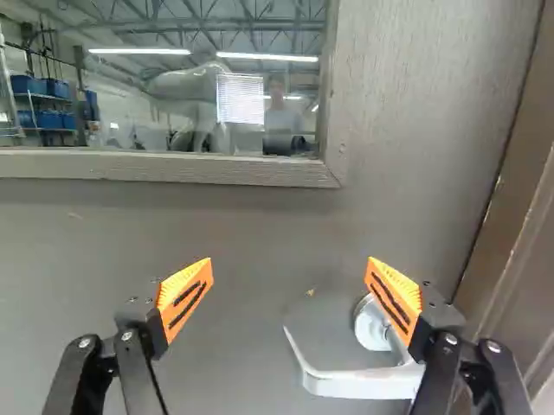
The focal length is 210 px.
> Which has more distance from the camera: the spot at (506, 270) or the spot at (440, 342)?
the spot at (506, 270)
> Which has more distance from the camera: the spot at (272, 213) or the spot at (466, 366)?
the spot at (272, 213)
> Which has more distance from the camera: the spot at (65, 206) or the spot at (454, 77)?
the spot at (65, 206)
> Where along the depth axis is the spot at (520, 194), counting from the camera? Don't use digits.
six inches
> Give me the direct distance from the spot at (65, 206) to the spot at (466, 366). Don't use digits.
thirteen inches
> what is distance between the spot at (272, 213) and the spot at (454, 77)
Don't use digits.
seven inches
